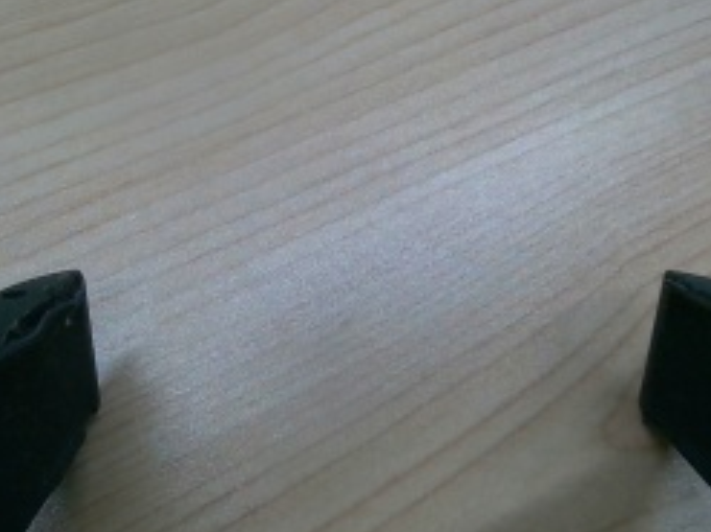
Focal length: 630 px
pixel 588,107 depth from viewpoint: 0.133m.
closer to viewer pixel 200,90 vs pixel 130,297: Pixel 130,297.
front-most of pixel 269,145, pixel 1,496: Pixel 1,496.
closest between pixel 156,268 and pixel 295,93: Pixel 156,268.
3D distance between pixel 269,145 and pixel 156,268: 0.033m.
